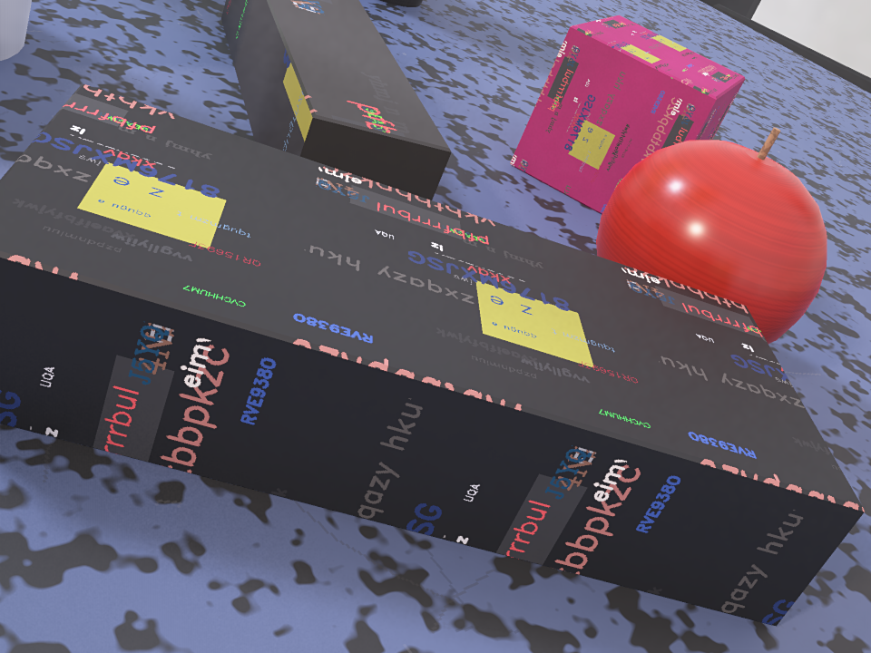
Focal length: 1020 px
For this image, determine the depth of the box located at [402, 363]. 199 mm
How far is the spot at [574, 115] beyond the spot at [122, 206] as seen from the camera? 209 mm
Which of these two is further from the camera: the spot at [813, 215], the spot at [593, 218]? the spot at [593, 218]
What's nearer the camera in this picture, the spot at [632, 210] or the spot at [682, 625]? the spot at [682, 625]
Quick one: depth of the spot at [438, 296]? 228 mm
